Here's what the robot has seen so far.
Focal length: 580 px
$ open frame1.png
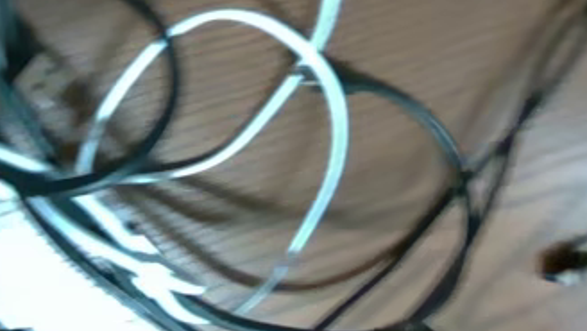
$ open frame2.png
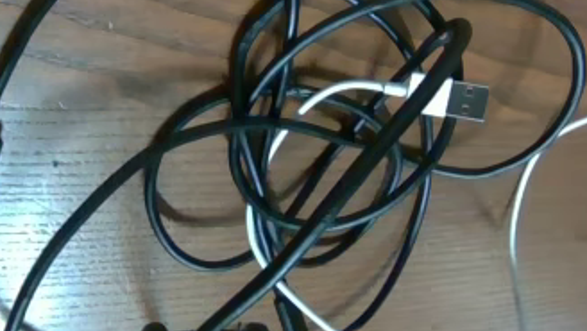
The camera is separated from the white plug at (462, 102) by 25.6 centimeters.
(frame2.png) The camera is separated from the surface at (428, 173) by 26.3 centimeters.
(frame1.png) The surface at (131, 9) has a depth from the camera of 17.9 centimeters.
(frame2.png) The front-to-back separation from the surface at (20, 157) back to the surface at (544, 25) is 9.0 centimeters.
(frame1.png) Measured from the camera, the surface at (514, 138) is 29.1 centimeters away.
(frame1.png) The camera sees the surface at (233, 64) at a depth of 20.3 centimeters.
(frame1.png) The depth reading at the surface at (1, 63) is 16.1 centimeters.
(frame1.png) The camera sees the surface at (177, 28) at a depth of 18.8 centimeters.
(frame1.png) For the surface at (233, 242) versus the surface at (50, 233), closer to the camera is the surface at (50, 233).
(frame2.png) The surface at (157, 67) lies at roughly 19.8 centimeters from the camera.
